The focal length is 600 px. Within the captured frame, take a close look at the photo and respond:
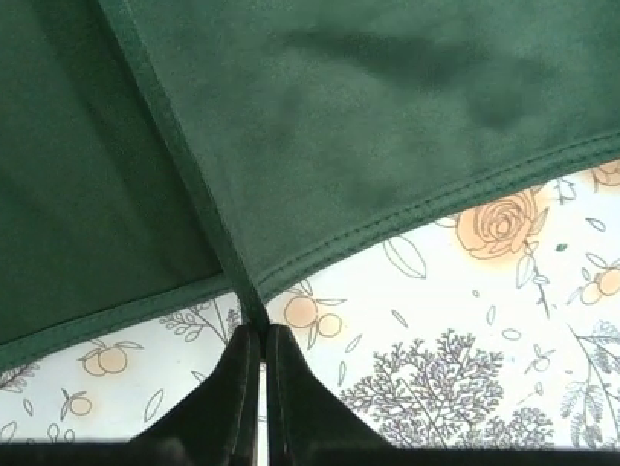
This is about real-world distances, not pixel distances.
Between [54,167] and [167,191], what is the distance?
0.03m

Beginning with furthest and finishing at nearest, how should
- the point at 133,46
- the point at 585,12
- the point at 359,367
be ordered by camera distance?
the point at 359,367, the point at 585,12, the point at 133,46

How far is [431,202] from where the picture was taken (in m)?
0.18

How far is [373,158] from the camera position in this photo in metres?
0.17

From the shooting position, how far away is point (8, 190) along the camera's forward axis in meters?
0.15

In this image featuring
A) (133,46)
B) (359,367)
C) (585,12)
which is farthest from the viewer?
(359,367)

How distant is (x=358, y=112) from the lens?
0.17 metres

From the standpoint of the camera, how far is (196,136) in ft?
0.53

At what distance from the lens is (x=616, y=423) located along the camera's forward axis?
236mm

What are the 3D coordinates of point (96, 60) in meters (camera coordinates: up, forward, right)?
(0.043, 0.149, -0.053)

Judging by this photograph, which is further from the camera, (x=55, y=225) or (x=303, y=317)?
(x=303, y=317)

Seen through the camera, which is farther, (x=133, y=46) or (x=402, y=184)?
(x=402, y=184)

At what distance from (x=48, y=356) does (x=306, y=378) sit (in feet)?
0.34

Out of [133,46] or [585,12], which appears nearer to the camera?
[133,46]

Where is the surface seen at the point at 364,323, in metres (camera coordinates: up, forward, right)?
(-0.029, 0.194, 0.017)

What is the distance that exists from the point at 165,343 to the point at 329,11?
0.11 m

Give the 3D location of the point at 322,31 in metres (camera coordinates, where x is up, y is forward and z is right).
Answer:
(0.052, 0.158, 0.003)

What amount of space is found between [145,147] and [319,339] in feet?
0.27

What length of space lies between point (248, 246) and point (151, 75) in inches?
2.08

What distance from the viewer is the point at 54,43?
0.14 m

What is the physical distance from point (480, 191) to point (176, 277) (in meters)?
0.09

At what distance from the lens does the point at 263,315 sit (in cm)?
14.8

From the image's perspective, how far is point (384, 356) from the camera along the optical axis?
201mm
